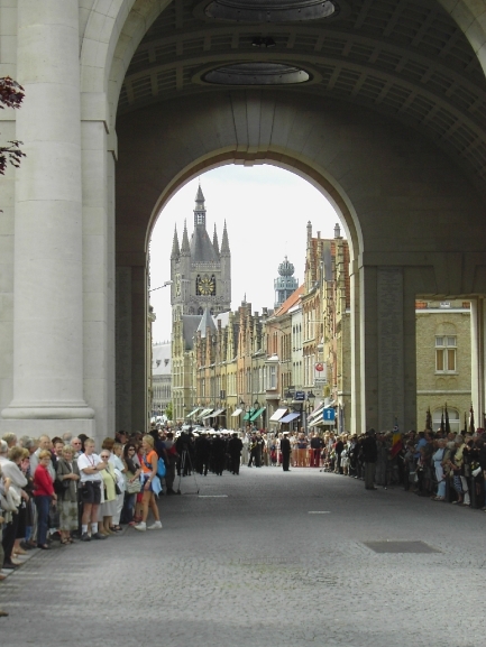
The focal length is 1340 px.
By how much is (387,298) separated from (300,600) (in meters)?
32.0

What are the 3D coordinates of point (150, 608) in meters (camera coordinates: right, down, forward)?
(-0.99, 3.05, 14.30)

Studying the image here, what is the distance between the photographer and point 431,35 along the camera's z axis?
38164 millimetres

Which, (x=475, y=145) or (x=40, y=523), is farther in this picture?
(x=475, y=145)

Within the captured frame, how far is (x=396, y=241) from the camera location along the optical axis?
46501 millimetres

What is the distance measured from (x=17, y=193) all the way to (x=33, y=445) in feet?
23.5

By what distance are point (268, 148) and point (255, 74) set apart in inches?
115

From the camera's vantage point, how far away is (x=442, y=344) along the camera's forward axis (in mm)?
76869

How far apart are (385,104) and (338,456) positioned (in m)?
13.7

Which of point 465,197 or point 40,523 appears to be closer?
point 40,523

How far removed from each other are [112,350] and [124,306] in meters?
15.2

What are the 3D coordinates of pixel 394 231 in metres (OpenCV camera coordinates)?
(5.27, -3.20, 46.50)

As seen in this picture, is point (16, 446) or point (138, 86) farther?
point (138, 86)

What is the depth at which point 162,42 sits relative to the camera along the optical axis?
3867 cm

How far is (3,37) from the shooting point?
27.2 meters

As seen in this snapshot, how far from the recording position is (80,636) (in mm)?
12567

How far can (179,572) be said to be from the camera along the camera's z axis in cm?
1739

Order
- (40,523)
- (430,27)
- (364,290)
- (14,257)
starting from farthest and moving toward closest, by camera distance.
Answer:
(364,290), (430,27), (14,257), (40,523)

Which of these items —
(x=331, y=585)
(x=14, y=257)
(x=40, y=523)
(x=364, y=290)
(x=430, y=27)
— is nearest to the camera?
(x=331, y=585)

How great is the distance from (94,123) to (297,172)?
22945mm

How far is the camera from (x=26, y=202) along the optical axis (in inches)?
1014

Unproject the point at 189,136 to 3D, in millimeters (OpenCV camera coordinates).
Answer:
(-1860, -6472, 46134)

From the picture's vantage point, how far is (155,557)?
63.0ft
